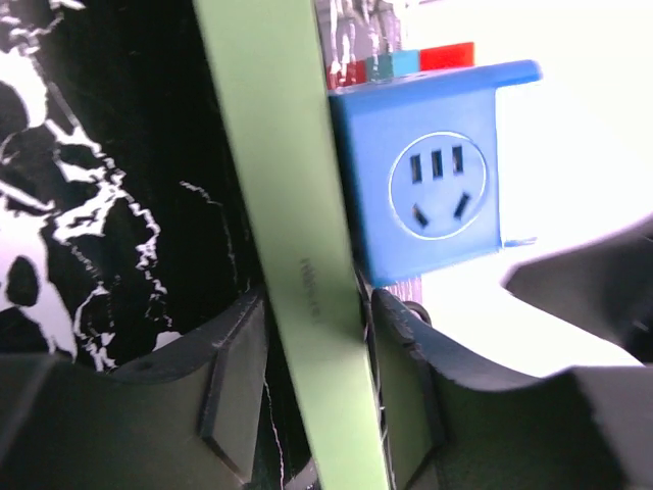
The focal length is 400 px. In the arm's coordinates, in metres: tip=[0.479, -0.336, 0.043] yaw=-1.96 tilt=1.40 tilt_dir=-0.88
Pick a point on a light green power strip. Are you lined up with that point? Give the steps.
Light green power strip: at (261, 43)
Going straight down, the gripper lands at: (322, 300)
Offset right in the picture ~ -0.056 m
Offset up in the picture ~ 0.067 m
Picture right, in the arm's axes = (cos(yaw), sin(yaw)) = (cos(-1.96), sin(-1.96)) = (-0.379, -0.925)
Picture up, in the arm's axes = (-sin(yaw), cos(yaw)) = (0.925, -0.379)
Move = offset right * picture right + offset up * picture up = -0.056 * (-0.379, -0.925) + 0.067 * (0.925, -0.379) = (0.083, 0.026) m
New position = tip + move = (0.479, -0.336) + (0.083, 0.026) = (0.562, -0.310) m
Length of the move = sqrt(0.083**2 + 0.026**2) = 0.087 m
Lined up (within 0.02 m)? 0.087 >= 0.02, so no
